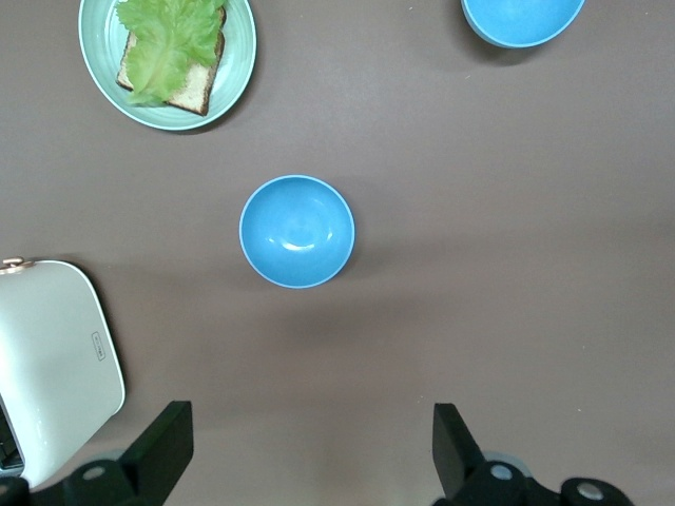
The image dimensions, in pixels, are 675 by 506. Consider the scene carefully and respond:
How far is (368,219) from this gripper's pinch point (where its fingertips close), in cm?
38.1

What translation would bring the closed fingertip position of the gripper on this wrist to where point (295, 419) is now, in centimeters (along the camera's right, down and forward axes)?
(-5.5, 17.1, 42.5)

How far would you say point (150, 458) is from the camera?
4.64 inches

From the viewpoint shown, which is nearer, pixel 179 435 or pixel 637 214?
pixel 179 435

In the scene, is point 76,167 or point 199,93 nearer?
point 199,93

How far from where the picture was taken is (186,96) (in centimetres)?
47.5

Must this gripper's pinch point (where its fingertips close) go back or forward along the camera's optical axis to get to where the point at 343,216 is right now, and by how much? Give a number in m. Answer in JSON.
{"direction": "forward", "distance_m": 0.321}

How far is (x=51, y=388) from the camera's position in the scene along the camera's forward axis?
0.433m

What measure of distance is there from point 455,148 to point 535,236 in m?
0.157

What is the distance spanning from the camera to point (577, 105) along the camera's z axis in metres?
0.492

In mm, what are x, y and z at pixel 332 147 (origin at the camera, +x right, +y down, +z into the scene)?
(-10, -137, 506)

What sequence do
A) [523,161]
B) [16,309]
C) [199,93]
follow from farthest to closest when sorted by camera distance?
[523,161] > [199,93] > [16,309]

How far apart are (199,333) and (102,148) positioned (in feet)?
0.881

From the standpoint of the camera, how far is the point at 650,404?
0.580 meters

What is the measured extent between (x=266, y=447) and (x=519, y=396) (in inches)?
14.73

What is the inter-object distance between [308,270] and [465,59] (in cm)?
31.5

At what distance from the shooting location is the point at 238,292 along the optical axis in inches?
21.57

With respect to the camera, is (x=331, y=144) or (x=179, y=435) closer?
(x=179, y=435)

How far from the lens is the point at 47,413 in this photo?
16.72 inches

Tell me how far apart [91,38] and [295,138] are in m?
0.257

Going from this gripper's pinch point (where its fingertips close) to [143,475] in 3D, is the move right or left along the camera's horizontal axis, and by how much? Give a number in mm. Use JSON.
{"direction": "left", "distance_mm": 46}

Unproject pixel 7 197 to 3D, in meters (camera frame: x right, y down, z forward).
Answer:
(-0.428, -0.077, 0.521)

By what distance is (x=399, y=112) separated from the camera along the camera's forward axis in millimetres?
496

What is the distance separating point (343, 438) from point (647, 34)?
2.113 feet

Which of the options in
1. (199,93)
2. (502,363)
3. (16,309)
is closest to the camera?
(16,309)

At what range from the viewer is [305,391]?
22.80 inches

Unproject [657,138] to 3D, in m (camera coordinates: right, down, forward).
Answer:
(0.391, -0.147, 0.500)
